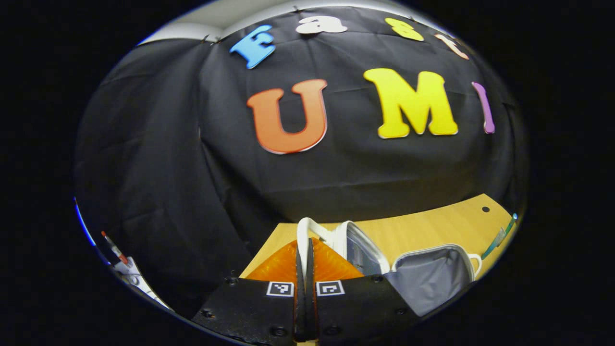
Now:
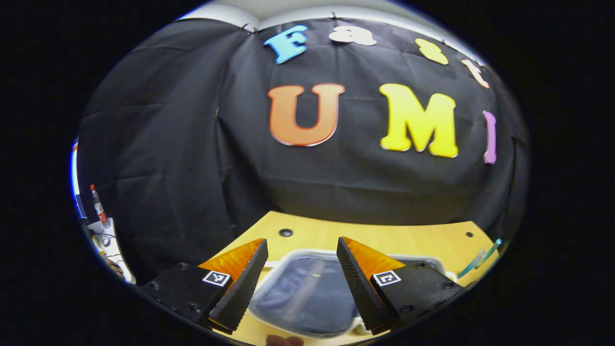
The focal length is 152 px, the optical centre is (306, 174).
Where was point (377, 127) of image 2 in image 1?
[371, 117]
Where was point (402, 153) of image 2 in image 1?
[403, 139]
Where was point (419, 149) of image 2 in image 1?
[419, 131]
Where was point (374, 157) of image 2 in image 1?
[374, 149]
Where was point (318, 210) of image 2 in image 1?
[329, 213]
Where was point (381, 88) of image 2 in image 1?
[366, 75]
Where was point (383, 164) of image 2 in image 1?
[385, 154]
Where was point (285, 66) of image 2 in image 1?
[257, 70]
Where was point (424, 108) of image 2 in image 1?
[414, 89]
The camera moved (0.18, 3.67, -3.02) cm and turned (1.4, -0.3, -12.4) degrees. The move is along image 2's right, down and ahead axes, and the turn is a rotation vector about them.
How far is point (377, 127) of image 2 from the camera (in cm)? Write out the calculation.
In image 1: (371, 117)
Lens distortion: too large to triangulate
Depth by eye ≈ 44.8 cm
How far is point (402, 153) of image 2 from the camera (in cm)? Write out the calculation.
In image 1: (403, 139)
Lens distortion: too large to triangulate
Depth by eye ≈ 44.4 cm
